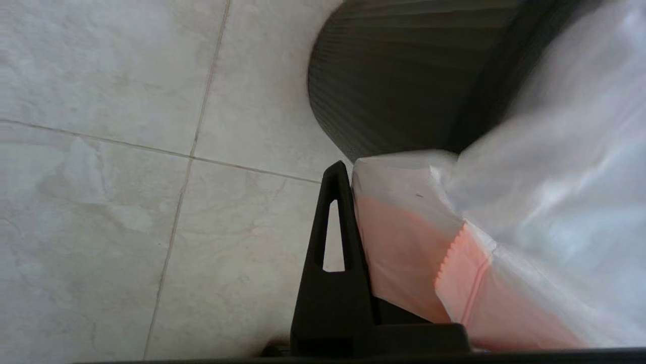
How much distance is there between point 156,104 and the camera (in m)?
0.343

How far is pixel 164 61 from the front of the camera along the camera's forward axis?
0.329m

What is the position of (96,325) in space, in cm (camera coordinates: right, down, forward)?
(-29.4, 18.1, 42.7)

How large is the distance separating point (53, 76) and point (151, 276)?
251mm

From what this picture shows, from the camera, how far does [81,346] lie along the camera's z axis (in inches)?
17.07

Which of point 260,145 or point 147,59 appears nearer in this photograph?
point 147,59

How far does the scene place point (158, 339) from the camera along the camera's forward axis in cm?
47.1

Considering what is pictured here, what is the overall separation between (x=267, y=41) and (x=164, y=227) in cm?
25.1

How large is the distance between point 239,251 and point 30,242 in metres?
0.228

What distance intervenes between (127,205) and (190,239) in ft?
0.274

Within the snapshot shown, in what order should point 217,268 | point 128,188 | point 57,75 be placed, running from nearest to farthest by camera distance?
1. point 57,75
2. point 128,188
3. point 217,268

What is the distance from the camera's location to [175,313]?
0.461 m

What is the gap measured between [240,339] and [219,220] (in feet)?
0.742

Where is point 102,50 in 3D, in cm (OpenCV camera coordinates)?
(-20.6, -12.8, 30.8)

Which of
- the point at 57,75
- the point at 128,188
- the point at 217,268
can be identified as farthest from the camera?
the point at 217,268

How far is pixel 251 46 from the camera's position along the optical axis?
1.149 feet

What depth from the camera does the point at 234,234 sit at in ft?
1.438

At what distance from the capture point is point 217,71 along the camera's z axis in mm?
350

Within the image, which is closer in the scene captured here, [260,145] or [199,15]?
[199,15]

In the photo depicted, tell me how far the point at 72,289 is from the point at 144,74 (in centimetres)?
27.5

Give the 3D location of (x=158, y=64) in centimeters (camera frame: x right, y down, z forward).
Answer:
(-16.4, -12.2, 32.9)

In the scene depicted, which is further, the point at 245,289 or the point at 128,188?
the point at 245,289

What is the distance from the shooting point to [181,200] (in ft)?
1.298
